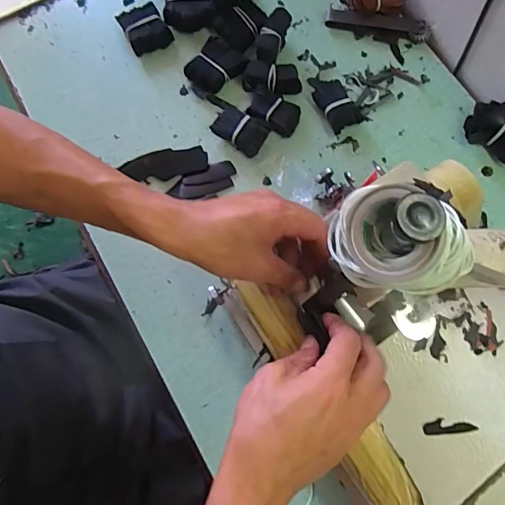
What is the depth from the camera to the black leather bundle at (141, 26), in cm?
64.3
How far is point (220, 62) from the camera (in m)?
0.599
